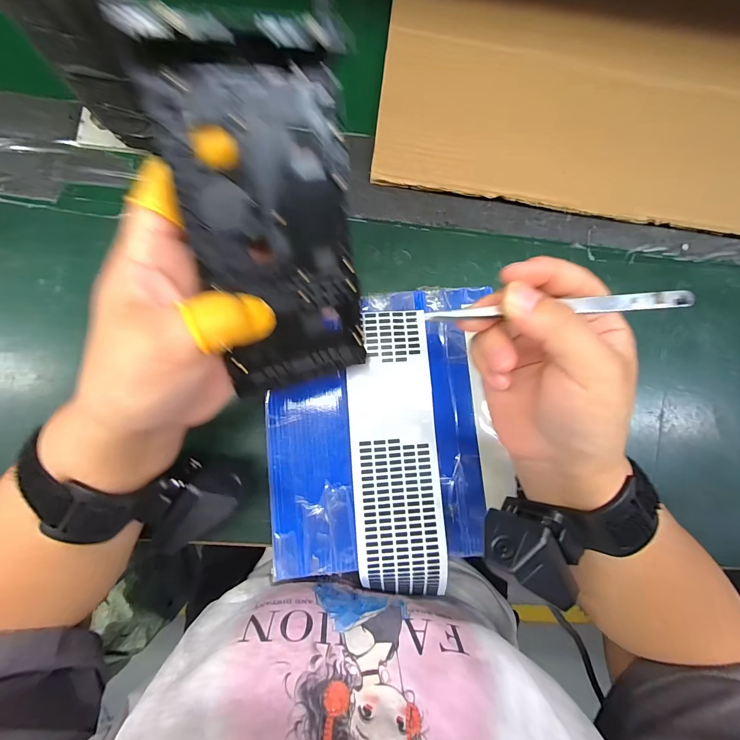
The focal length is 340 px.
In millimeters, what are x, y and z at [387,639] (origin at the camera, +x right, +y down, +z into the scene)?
(11, 166, 208)

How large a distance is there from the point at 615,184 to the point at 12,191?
0.523 meters

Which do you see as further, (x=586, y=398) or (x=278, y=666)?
(x=278, y=666)

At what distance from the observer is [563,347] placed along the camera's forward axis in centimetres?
14.6

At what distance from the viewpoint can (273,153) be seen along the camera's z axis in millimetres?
147

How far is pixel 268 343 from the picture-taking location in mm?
178

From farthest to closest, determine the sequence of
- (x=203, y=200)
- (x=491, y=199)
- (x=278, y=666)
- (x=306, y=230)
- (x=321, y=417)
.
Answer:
(x=491, y=199), (x=321, y=417), (x=278, y=666), (x=306, y=230), (x=203, y=200)

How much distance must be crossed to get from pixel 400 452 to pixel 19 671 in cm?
24.4

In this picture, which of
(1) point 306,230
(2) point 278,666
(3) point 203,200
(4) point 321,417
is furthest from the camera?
(4) point 321,417

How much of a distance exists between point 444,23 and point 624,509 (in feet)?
1.997

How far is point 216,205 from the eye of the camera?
14.4 centimetres

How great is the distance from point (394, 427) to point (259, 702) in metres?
0.170

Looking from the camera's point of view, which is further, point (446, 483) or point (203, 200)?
point (446, 483)

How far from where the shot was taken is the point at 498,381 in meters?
0.182

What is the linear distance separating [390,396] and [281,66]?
198mm

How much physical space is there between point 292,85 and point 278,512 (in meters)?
0.252

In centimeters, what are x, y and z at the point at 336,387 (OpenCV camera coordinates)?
(-2.6, 1.4, 26.0)

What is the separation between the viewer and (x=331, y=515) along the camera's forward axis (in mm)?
252

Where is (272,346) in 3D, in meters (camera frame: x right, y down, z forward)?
(-0.052, -0.012, 0.180)

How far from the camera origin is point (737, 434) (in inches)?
11.43

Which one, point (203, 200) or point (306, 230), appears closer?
point (203, 200)

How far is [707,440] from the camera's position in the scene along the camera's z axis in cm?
28.8

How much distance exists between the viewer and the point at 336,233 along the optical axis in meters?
0.170
